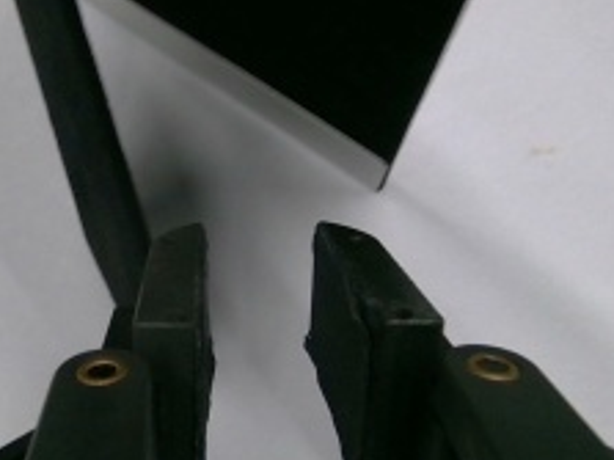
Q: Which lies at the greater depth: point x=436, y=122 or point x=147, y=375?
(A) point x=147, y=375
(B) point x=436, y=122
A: B
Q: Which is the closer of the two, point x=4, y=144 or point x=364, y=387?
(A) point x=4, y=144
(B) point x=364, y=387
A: B
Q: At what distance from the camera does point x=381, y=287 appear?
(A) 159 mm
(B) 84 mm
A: B
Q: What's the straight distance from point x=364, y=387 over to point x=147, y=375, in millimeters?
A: 28 mm
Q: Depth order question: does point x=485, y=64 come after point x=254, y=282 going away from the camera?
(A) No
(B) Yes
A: B
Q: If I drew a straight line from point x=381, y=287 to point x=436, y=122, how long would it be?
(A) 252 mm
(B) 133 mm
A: B
